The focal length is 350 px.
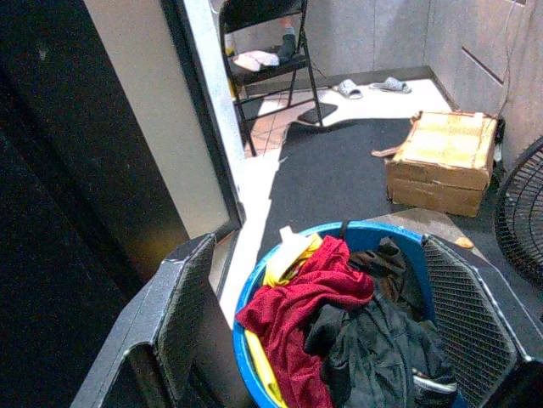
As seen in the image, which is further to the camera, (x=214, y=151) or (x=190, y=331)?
(x=214, y=151)

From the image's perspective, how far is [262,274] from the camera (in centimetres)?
49.2

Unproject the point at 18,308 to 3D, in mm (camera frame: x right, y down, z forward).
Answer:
(-136, 55, 184)

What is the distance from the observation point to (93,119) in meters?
0.253

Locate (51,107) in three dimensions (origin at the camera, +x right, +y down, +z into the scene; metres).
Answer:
(-0.138, -0.060, 0.214)

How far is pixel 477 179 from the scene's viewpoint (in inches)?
42.16

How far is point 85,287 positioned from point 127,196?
0.283 ft

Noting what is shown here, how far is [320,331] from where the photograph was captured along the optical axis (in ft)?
1.309

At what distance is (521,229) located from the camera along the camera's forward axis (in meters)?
0.598

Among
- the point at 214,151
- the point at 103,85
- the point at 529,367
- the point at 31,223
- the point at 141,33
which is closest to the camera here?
the point at 529,367

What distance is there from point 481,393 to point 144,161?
30.5 cm

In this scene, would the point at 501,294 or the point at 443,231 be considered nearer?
the point at 501,294

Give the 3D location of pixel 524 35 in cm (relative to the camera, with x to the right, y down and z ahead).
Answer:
(77.3, -52.4, 107.0)

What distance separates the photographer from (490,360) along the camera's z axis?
7.4 cm

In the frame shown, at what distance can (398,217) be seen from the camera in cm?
123.0

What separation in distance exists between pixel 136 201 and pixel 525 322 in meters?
0.291

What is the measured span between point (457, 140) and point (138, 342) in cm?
130.8

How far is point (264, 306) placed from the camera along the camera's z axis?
1.398 feet

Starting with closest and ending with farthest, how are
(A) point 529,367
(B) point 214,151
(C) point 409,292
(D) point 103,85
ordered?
(A) point 529,367
(D) point 103,85
(C) point 409,292
(B) point 214,151

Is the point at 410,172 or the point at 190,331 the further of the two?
the point at 410,172

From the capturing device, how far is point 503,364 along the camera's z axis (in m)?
0.070

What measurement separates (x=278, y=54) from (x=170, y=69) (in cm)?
79.2
